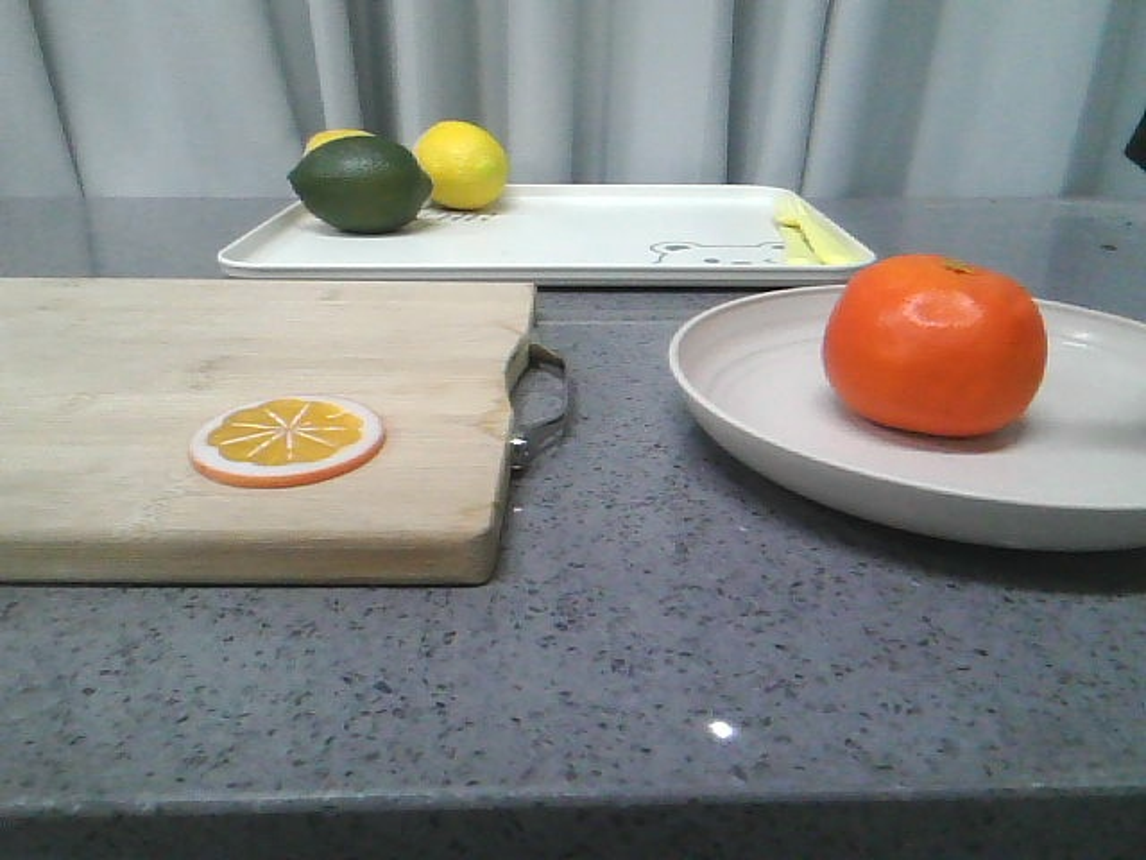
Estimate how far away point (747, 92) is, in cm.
76.8
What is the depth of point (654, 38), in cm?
72.9
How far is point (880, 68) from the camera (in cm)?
73.9
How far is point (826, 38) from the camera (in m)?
0.721
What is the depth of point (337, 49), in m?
0.717
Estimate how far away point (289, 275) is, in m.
0.480
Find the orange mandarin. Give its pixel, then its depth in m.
(919, 343), 0.280 m
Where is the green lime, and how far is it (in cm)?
(357, 185), 57.2 cm
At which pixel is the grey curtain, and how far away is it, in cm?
(101, 99), 73.8 cm
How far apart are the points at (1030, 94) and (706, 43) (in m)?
0.288
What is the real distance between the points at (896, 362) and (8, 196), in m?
0.759
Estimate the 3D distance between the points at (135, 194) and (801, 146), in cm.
57.0
